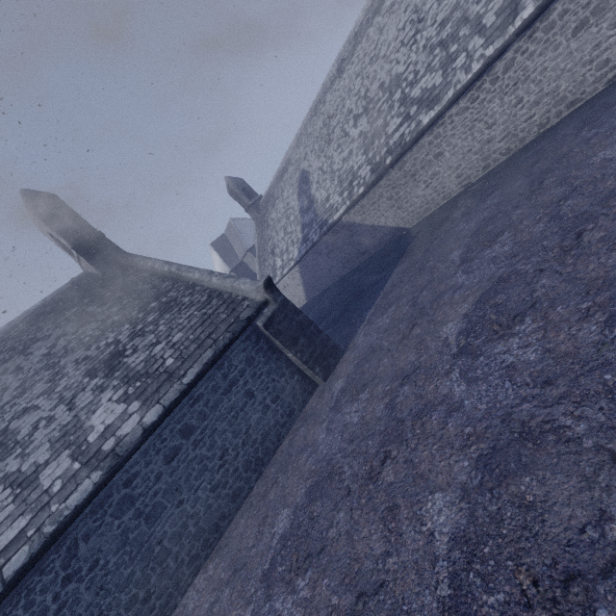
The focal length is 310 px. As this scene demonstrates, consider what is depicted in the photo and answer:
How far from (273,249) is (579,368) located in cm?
2376

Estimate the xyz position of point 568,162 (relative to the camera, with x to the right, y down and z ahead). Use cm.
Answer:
(599, -335, 709)

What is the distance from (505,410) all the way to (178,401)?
21.5ft

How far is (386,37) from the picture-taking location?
14.0 m

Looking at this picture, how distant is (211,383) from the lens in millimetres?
7832

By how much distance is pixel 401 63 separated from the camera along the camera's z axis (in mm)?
12922

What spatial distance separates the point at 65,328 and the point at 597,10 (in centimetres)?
1768

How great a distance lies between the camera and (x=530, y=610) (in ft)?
7.53

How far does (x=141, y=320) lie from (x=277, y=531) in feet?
23.6

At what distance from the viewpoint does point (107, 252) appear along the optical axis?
42.0 ft

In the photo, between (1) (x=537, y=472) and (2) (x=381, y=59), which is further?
(2) (x=381, y=59)

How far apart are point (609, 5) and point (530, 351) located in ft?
33.0

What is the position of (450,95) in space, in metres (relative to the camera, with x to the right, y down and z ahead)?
(4.90, -7.28, 10.56)

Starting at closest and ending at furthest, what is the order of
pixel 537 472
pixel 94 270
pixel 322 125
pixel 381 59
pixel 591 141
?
1. pixel 537 472
2. pixel 591 141
3. pixel 94 270
4. pixel 381 59
5. pixel 322 125

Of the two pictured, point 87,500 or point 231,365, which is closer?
point 87,500

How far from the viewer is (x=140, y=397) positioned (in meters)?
7.50

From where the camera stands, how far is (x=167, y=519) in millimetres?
6625

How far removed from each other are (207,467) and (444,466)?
18.4 ft

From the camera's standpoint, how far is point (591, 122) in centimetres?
766

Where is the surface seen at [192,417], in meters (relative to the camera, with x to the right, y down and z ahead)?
(-2.77, 2.63, 7.42)

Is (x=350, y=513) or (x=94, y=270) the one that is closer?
(x=350, y=513)

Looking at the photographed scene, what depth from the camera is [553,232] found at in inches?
218

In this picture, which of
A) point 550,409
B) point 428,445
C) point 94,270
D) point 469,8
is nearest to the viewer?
point 550,409
